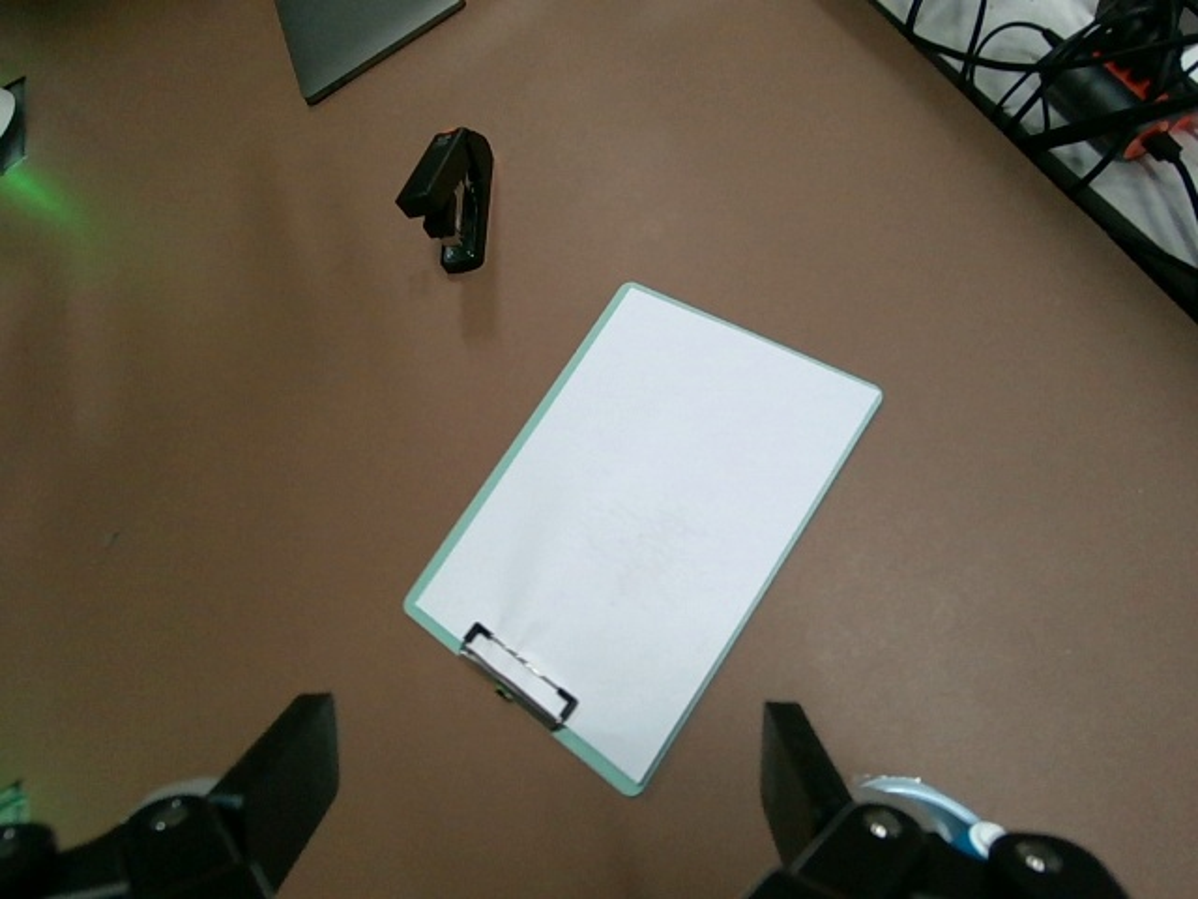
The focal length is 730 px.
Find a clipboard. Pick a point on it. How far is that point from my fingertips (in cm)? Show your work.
Where the fingertips would meet: pixel (555, 716), depth ≈ 16.4 cm
Clipboard: pixel (601, 575), depth ≈ 49.7 cm
Ahead = object depth - fingertip depth = 49.7 - 16.4 = 33.3 cm
Right of the fingertips ≈ 1.0 cm
Down from the fingertips ≈ 2.5 cm
Straight-line distance = sqrt(ahead^2 + right^2 + down^2) = sqrt(33.3^2 + 1.0^2 + 2.5^2) = 33.4 cm
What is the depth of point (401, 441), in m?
0.599
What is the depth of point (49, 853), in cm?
10.4
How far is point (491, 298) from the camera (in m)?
0.624
